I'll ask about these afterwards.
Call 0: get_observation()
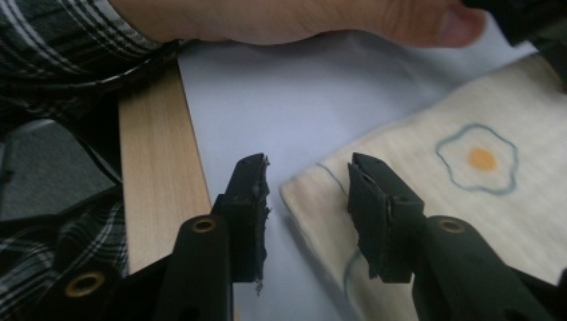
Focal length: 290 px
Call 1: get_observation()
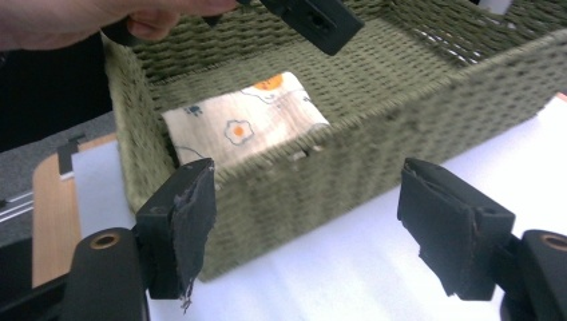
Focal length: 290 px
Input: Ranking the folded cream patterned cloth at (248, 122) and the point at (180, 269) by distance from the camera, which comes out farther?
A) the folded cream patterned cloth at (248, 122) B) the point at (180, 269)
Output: A)
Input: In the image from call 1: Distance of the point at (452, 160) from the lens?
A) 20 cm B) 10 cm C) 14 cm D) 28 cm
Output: D)
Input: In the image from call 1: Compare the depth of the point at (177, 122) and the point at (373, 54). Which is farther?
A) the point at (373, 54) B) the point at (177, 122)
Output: A)
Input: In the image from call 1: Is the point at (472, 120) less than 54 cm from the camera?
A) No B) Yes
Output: B)
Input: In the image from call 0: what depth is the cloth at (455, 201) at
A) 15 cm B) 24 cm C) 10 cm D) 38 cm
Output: C)
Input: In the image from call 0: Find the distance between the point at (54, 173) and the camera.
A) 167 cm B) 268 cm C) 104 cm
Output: C)
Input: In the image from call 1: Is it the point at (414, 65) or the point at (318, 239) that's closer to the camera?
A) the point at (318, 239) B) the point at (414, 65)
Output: A)
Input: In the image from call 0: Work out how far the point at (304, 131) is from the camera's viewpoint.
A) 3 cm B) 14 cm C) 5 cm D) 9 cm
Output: B)
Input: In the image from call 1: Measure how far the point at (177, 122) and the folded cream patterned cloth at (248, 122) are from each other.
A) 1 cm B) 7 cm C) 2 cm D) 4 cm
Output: B)
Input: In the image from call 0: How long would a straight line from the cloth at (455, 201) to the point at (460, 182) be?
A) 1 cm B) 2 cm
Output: A)
